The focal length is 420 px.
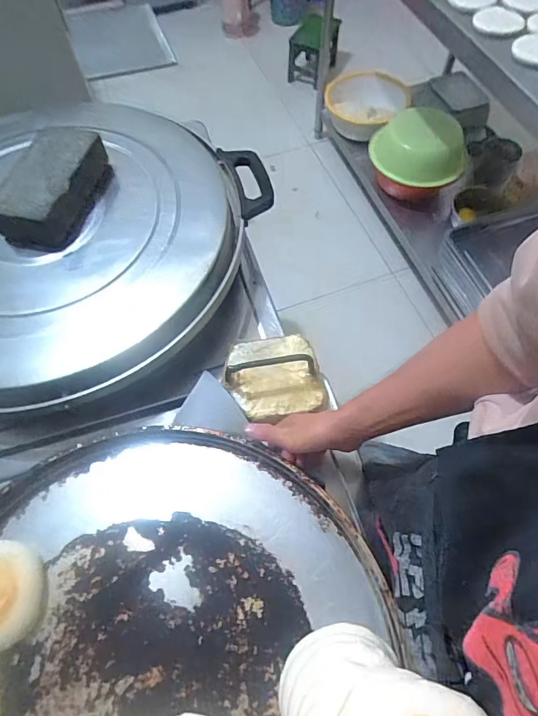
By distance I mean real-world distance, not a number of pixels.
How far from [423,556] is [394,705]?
13.9cm

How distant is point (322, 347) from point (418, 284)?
492 millimetres

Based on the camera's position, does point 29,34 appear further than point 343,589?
Yes

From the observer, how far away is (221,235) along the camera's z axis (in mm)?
688

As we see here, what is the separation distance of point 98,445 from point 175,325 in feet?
0.670

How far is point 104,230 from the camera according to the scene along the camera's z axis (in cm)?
65.4

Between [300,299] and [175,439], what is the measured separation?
1.270m

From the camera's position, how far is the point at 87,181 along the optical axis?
2.222 ft

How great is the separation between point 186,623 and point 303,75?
2814mm

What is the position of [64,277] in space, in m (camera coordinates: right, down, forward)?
(-0.311, -0.123, 0.642)

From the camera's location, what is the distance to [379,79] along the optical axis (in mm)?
1932

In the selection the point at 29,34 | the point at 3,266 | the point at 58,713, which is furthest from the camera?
the point at 29,34

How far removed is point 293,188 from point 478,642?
6.072ft

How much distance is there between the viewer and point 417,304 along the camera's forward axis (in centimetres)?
170.3

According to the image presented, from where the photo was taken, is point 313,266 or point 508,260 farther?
point 313,266

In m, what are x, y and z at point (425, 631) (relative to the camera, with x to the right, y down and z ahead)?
(0.133, 0.233, 0.362)

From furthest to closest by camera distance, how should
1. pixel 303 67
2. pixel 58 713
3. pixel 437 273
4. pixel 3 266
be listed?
pixel 303 67
pixel 437 273
pixel 3 266
pixel 58 713

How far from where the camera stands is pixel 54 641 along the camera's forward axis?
1.582ft

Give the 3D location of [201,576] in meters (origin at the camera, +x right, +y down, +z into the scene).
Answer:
(-0.082, 0.263, 0.508)

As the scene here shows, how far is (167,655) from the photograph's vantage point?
0.473 metres

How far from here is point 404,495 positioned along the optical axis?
0.454 meters

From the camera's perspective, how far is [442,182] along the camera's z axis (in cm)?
160.5

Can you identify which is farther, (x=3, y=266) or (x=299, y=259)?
(x=299, y=259)
